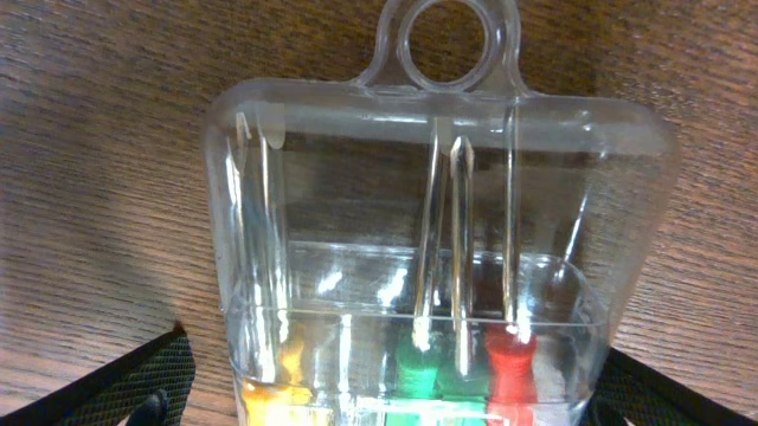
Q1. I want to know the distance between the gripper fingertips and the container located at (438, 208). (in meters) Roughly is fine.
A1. 0.04

